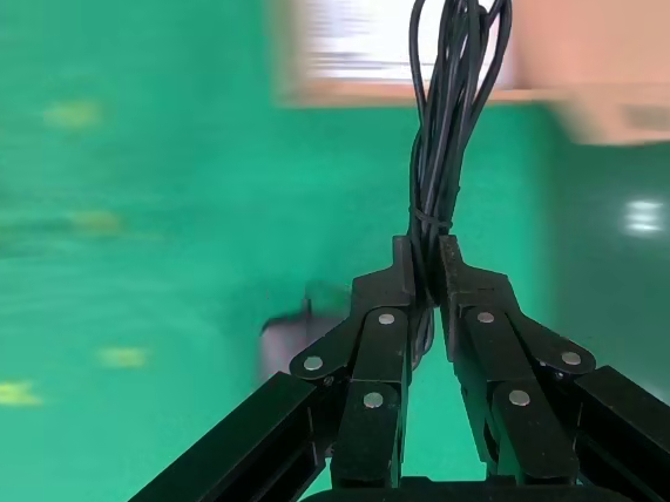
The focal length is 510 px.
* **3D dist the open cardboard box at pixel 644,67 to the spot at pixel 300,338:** 12.5 in.
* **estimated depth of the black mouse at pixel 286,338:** 13.2 in.
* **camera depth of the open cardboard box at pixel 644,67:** 13.9 in.
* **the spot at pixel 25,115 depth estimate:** 10.7 in.
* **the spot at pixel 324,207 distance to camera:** 13.2 in.
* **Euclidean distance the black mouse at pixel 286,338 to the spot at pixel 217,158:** 4.7 in.
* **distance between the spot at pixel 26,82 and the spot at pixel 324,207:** 6.6 in.
